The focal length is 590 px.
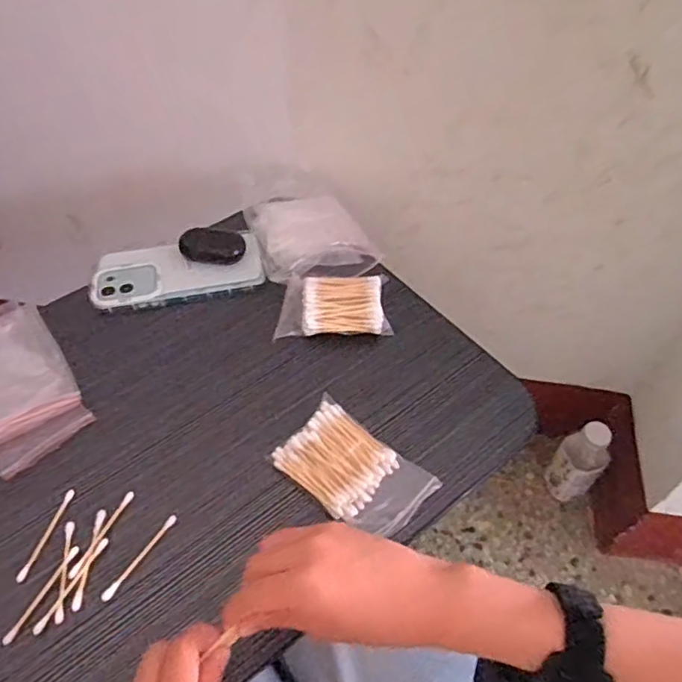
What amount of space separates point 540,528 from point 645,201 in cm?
54.8

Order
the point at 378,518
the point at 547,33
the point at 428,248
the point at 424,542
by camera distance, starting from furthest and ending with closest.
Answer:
the point at 424,542, the point at 428,248, the point at 547,33, the point at 378,518

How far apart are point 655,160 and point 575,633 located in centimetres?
47.9

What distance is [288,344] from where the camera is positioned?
537 millimetres

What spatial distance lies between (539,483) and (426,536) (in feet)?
0.708

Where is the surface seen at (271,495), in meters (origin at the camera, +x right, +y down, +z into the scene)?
(-0.053, 0.120, 0.458)

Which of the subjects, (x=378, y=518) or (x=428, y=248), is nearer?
(x=378, y=518)

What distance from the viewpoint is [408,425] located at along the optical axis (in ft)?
1.639

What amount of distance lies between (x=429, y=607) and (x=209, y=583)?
0.179 metres

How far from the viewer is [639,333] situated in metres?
0.779

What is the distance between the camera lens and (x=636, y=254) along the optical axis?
0.681 metres

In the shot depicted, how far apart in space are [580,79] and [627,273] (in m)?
0.257

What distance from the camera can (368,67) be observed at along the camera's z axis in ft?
1.913

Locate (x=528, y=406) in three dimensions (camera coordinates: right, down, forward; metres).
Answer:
(0.161, 0.056, 0.506)

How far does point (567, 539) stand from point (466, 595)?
0.698m

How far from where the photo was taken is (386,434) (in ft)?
1.622

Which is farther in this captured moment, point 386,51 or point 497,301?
point 497,301

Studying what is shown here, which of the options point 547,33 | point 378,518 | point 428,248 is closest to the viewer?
point 378,518

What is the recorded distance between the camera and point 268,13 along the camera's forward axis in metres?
0.559

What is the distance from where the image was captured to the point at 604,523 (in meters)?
0.923

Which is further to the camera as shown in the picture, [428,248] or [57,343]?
[428,248]

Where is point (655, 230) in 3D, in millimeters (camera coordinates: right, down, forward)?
(344, -121, 647)

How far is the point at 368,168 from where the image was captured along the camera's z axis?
67.5 cm
